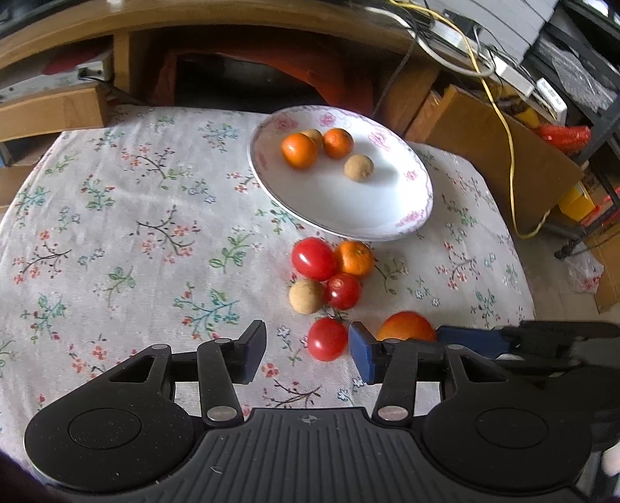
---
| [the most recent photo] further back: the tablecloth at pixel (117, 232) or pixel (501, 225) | pixel (501, 225) |
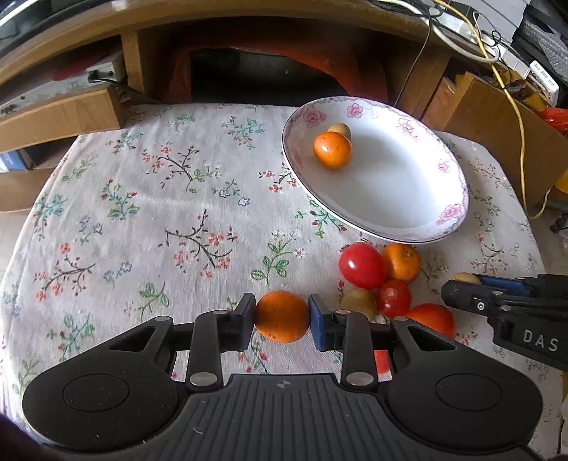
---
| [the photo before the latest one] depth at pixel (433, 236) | 29cm |
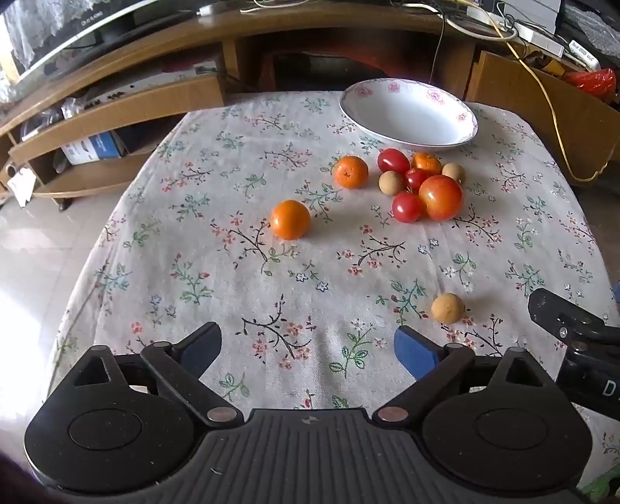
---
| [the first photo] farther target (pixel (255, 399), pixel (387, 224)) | pixel (387, 224) |
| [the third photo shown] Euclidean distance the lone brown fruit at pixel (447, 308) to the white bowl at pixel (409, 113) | 30cm |
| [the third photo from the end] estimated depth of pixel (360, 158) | 27cm |
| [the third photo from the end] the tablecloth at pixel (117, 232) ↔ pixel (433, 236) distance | 30cm |
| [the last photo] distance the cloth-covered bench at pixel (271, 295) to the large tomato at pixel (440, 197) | 17cm |
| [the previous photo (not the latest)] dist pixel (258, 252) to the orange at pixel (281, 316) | 7cm |
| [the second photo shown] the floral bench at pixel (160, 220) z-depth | 20cm |
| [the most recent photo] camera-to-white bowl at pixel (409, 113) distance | 36cm |
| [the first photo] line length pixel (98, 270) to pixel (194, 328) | 9cm |
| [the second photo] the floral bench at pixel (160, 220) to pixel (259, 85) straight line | 26cm |
